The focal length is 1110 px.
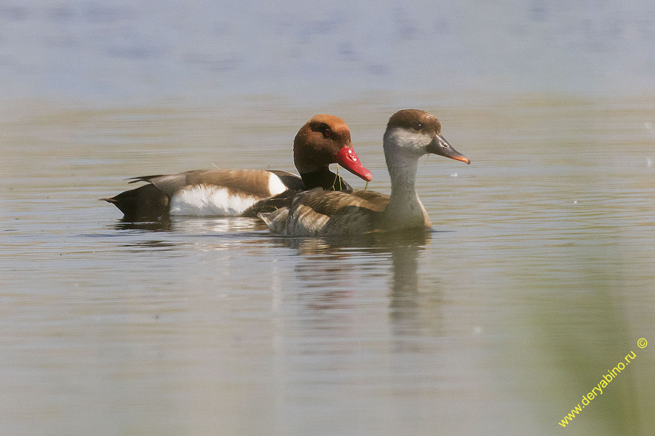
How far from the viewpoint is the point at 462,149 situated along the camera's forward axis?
16844 millimetres

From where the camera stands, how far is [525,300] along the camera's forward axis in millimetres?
1859

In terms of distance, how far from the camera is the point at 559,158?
52.0ft

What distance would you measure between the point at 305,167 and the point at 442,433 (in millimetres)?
9377

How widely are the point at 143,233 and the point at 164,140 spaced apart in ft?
25.4

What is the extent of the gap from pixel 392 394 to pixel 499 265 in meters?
4.14

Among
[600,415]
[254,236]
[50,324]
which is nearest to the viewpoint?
[600,415]

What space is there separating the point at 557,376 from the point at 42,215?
36.4ft

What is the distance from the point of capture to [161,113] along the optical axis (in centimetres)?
2389

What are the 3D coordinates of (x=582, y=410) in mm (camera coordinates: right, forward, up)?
(355, 1548, -268)

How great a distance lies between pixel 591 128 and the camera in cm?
305

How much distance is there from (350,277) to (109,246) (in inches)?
121

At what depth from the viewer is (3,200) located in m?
13.2

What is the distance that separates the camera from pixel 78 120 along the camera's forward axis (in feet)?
74.0

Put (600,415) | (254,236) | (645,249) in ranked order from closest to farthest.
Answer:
1. (600,415)
2. (645,249)
3. (254,236)

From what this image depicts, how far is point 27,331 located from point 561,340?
5.36 m

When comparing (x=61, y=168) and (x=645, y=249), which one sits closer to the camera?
(x=645, y=249)

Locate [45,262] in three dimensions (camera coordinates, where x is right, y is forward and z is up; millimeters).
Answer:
(-2366, 9320, -377)

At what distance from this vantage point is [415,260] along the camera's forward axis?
8.89 metres

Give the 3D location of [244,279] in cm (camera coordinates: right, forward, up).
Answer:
(-62, 828, -46)

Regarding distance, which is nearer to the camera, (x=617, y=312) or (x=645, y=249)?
(x=617, y=312)

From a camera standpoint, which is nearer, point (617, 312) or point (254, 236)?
point (617, 312)

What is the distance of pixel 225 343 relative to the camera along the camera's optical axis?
233 inches
